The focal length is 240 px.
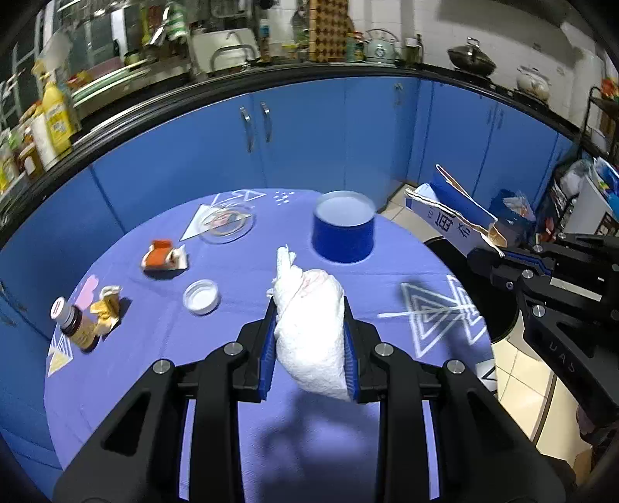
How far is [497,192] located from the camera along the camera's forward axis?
1.012m

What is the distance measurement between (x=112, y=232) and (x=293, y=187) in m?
0.528

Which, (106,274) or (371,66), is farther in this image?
(371,66)

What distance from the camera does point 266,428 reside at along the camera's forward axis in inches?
5.95

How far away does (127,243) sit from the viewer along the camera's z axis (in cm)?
32.1

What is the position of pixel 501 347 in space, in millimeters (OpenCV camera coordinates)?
(790, 403, 669)

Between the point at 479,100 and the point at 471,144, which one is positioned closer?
the point at 479,100

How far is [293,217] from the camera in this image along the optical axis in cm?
33.9

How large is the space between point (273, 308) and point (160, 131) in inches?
17.31

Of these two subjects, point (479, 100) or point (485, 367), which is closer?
point (485, 367)

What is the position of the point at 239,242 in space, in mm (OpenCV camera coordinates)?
(-92, -8, 308)

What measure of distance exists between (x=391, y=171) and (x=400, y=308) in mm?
1137

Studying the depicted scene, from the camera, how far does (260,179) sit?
604mm

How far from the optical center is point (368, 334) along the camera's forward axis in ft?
0.283

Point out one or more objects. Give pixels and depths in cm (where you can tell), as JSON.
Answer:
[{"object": "blue tub", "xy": [344, 228], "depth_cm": 24.4}, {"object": "crumpled white paper towel", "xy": [309, 332], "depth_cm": 8.9}, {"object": "brown bottle", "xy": [76, 329]}, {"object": "round purple table", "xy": [122, 367], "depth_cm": 17.7}, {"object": "orange wrapper", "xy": [162, 257], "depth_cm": 25.3}, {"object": "white lid", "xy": [201, 296], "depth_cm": 23.8}]

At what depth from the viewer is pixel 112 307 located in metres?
0.211

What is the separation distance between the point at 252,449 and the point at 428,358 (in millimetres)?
174

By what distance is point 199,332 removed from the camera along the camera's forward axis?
21.6 cm
